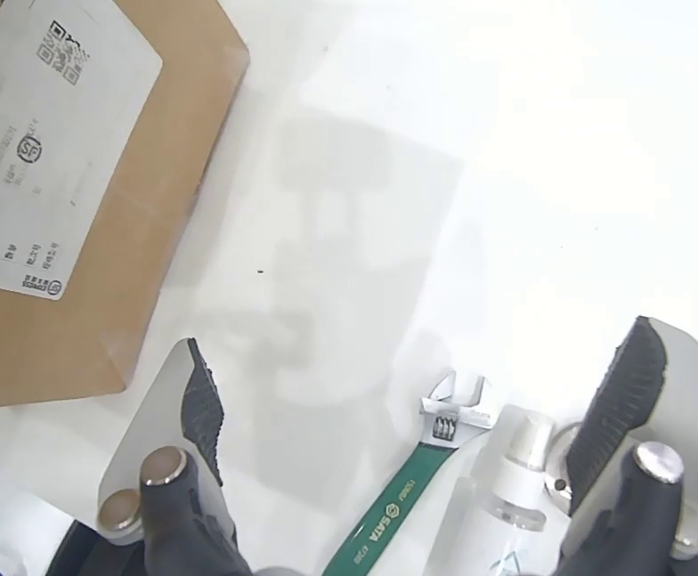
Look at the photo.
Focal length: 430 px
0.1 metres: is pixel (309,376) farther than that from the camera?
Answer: yep
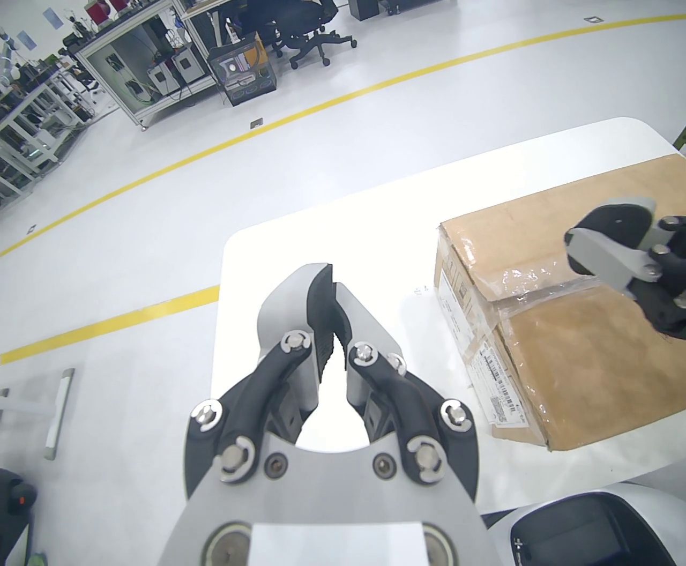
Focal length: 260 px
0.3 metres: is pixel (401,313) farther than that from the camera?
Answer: yep
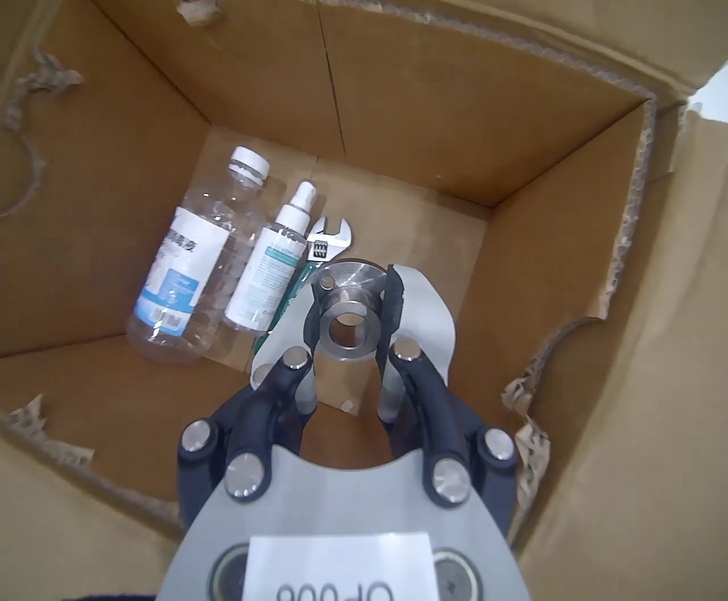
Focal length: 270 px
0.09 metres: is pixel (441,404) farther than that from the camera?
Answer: nope
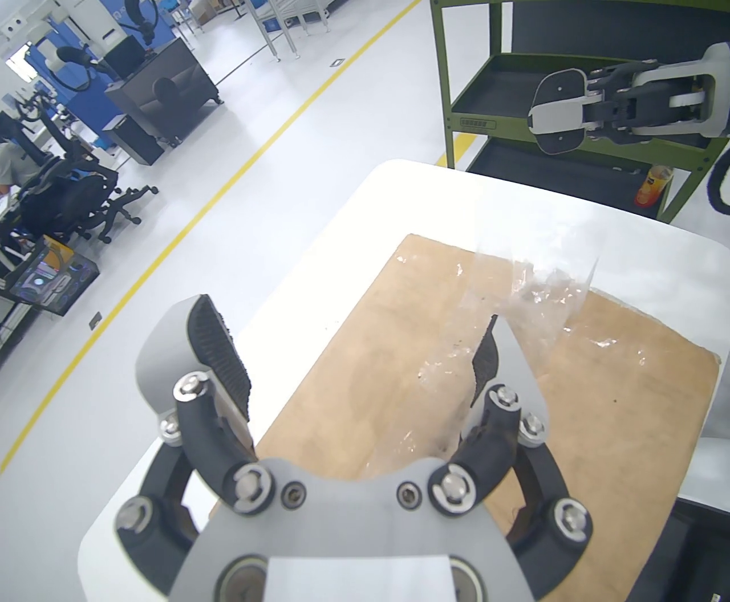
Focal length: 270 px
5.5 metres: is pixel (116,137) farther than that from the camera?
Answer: nope
